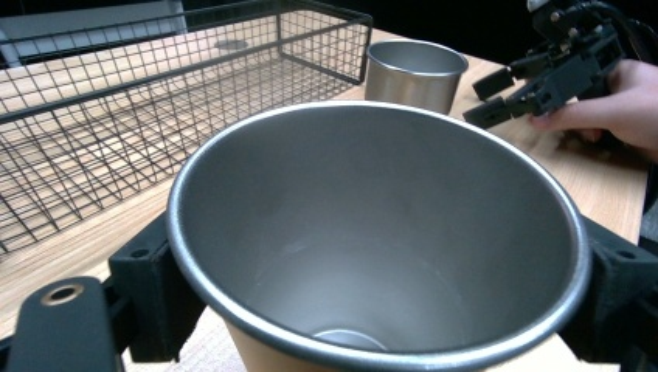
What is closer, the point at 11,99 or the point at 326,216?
the point at 326,216

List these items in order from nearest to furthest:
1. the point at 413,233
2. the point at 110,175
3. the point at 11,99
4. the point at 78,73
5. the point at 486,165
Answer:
1. the point at 486,165
2. the point at 413,233
3. the point at 110,175
4. the point at 11,99
5. the point at 78,73

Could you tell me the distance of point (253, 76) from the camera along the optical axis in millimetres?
413

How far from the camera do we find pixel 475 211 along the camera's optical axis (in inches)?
3.78

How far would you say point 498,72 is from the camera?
0.385m

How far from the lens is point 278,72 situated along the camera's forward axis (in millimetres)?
429

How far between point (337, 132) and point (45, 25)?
1812mm

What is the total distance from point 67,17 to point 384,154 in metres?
1.822

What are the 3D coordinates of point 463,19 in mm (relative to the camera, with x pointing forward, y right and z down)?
(1024, 409, -512)

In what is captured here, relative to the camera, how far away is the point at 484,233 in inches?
3.68

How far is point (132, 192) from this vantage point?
0.800 feet

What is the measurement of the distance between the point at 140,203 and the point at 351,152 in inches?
7.51

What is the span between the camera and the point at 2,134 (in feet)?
0.941

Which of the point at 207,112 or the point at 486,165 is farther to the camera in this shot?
the point at 207,112

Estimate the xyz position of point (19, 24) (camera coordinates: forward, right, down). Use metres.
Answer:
(1.300, -1.200, -0.630)

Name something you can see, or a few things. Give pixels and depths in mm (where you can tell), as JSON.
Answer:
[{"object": "basket", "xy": [157, 117]}, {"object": "small cup", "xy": [415, 73], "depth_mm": 232}]

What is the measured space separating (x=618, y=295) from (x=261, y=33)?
1.883 ft

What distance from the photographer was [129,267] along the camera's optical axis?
6.2 cm
